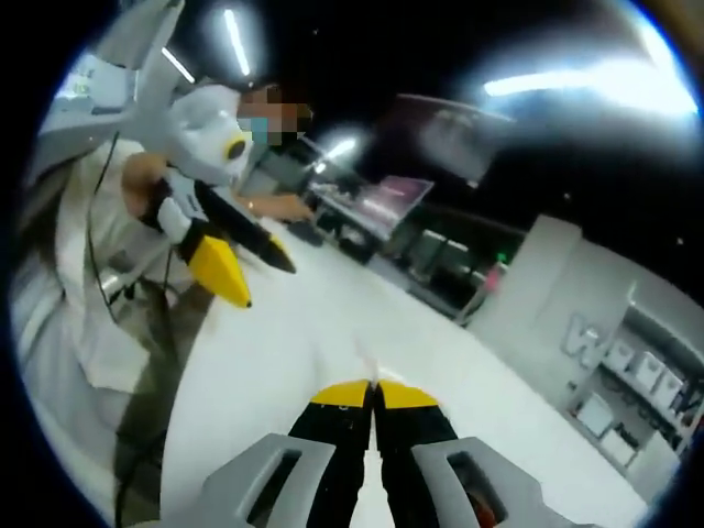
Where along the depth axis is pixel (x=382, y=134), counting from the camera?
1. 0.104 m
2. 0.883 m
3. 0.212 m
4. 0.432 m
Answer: 2
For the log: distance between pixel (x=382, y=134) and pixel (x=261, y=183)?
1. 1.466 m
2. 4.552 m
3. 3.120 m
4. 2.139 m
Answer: 3
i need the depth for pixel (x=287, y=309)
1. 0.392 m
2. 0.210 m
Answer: 2
